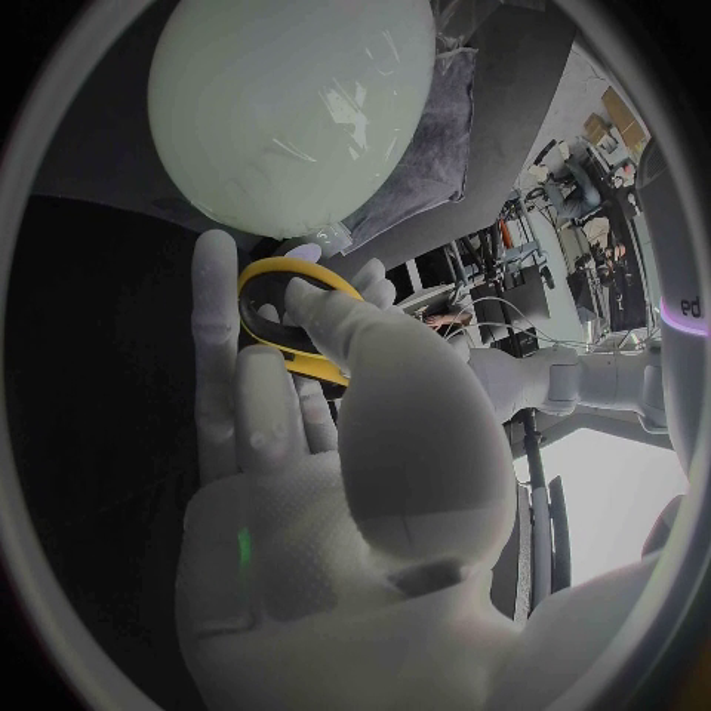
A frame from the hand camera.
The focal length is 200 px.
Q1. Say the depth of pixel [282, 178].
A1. Depth: 7 centimetres.

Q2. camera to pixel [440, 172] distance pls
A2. Approximately 28 centimetres.

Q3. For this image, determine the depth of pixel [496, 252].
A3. Looks like 59 centimetres.

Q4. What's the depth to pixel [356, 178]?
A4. 8 centimetres.

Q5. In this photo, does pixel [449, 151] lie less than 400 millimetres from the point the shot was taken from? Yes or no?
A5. yes

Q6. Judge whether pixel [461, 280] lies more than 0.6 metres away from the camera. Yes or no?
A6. yes

